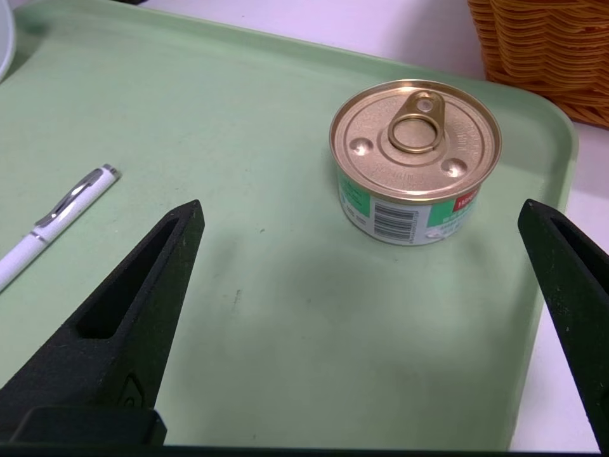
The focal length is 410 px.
the surface at x=273, y=373 camera distance - 15.9cm.
the surface at x=23, y=193 camera distance - 22.3cm.
the surface at x=162, y=151 camera distance - 23.6cm.
the surface at x=424, y=344 camera distance - 16.1cm.
the surface at x=99, y=348 camera distance - 7.8cm.
the surface at x=396, y=98 camera distance - 17.6cm.
